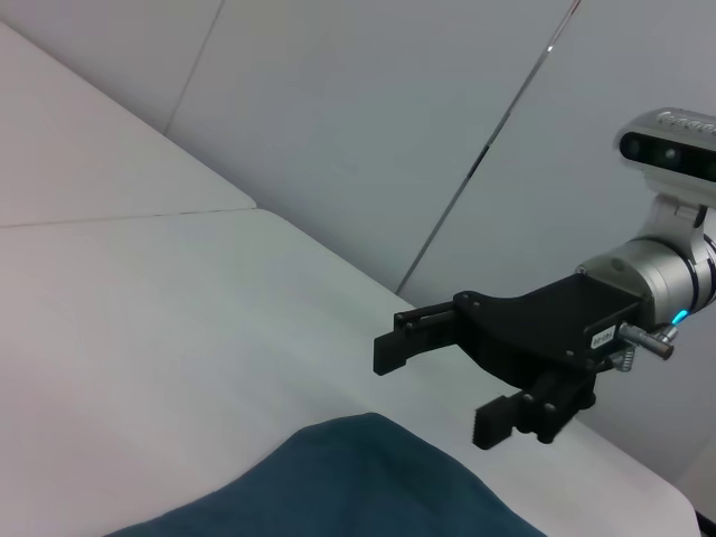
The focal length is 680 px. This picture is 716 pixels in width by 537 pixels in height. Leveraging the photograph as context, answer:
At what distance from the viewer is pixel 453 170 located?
804 mm

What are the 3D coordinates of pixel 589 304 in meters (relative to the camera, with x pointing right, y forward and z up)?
(0.128, 0.367, -0.017)

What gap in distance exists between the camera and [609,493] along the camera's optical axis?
0.62 meters

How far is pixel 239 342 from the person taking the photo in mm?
521

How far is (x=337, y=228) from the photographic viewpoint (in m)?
0.87

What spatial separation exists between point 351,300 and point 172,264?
212 millimetres

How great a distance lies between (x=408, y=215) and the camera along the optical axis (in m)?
0.83

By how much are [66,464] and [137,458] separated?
0.04 meters

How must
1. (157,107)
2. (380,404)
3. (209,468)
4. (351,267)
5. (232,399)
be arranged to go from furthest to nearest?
(157,107) > (351,267) > (380,404) > (232,399) > (209,468)

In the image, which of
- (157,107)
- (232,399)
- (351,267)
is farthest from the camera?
(157,107)

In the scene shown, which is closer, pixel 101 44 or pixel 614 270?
pixel 614 270

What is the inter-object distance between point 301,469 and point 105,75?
75.4 centimetres

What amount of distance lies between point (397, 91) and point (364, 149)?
0.262 feet

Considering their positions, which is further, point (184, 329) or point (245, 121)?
point (245, 121)

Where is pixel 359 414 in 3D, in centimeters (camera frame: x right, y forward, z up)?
(0.7, 51.5, -10.7)

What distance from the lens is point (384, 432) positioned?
471 mm

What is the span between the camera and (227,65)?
35.06 inches

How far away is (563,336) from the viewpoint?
34.0 centimetres

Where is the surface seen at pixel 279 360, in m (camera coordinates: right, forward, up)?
(-0.055, 0.526, -0.068)

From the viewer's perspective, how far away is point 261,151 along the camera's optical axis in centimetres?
89.4

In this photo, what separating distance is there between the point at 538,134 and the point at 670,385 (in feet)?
1.02

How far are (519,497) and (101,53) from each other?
801mm
